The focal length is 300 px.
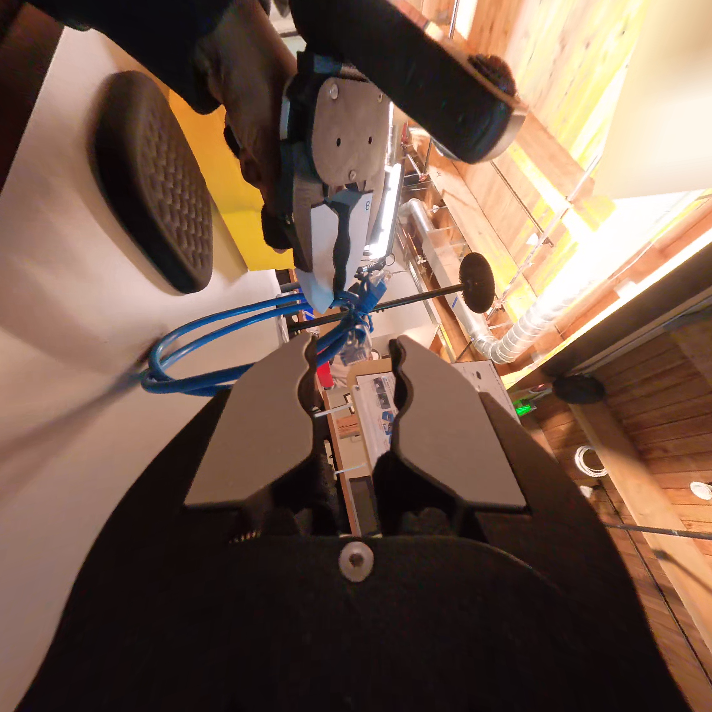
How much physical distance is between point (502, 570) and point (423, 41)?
16.6cm

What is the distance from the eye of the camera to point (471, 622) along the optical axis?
0.043 meters

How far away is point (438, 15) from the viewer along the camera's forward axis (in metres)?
3.901

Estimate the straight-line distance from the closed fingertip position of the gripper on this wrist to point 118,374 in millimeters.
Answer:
128

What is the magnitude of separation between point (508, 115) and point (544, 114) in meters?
4.067

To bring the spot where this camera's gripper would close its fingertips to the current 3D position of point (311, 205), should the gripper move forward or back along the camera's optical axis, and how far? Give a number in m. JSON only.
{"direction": "forward", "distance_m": 0.026}

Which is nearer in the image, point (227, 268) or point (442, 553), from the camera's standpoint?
point (442, 553)

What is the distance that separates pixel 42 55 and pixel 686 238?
3129mm

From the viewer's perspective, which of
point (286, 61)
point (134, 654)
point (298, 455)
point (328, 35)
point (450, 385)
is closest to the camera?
point (134, 654)

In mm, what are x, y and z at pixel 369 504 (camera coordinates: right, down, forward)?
(111, 1221, 2456)

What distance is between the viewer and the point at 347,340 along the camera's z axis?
169 millimetres

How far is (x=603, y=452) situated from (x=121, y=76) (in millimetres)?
3812

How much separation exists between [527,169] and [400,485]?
12.053 ft

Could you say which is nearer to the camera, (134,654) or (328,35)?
(134,654)

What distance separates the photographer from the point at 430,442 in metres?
0.076

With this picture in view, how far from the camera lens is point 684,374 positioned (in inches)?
91.00

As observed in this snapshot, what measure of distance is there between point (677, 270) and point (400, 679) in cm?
194.6

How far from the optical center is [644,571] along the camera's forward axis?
10.042 ft

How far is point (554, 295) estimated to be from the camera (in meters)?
2.340

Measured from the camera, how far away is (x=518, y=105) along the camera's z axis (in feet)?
0.361

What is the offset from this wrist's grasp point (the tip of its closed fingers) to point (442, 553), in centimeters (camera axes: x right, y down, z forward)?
(1.5, 4.2, -9.4)

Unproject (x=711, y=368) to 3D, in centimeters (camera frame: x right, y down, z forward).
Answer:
(227.3, 7.9, 191.0)

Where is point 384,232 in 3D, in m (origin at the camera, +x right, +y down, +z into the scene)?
(0.092, -0.396, 0.956)

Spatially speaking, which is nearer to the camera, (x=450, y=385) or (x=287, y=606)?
(x=287, y=606)

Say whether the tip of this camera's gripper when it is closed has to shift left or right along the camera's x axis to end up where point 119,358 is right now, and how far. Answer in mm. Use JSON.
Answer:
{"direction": "left", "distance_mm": 129}

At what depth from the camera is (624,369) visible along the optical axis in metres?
2.770

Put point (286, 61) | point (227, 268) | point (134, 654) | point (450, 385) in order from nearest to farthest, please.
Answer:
point (134, 654)
point (450, 385)
point (286, 61)
point (227, 268)
